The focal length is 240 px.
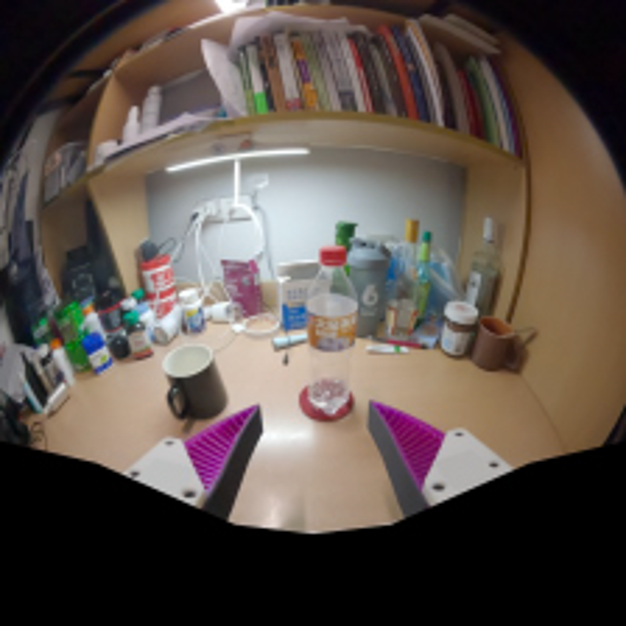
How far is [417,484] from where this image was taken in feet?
0.207

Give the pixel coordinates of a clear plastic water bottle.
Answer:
(333, 300)

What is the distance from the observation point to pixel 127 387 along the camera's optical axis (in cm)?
39.2

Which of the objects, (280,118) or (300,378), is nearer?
(280,118)

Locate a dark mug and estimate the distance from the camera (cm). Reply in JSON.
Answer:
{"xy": [194, 381], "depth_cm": 32.3}

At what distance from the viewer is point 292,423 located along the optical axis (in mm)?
363

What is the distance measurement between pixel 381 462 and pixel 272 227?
0.711 meters

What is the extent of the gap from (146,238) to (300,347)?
60.4cm

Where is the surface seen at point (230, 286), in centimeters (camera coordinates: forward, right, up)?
(63.8, -22.9, 6.9)

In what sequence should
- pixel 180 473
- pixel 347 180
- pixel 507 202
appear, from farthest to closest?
pixel 347 180 → pixel 507 202 → pixel 180 473

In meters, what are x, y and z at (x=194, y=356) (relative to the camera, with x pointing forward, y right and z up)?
(0.386, -0.211, -0.078)

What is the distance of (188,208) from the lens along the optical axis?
2.283 feet

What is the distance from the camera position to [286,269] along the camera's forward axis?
1.813ft

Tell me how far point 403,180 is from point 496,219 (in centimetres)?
32.4

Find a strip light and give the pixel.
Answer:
(238,157)

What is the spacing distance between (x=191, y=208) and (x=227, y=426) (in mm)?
802

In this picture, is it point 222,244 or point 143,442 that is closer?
point 143,442

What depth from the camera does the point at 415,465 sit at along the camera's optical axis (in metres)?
0.079

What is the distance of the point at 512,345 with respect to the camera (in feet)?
1.440

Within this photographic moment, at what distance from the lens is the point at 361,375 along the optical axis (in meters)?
0.467
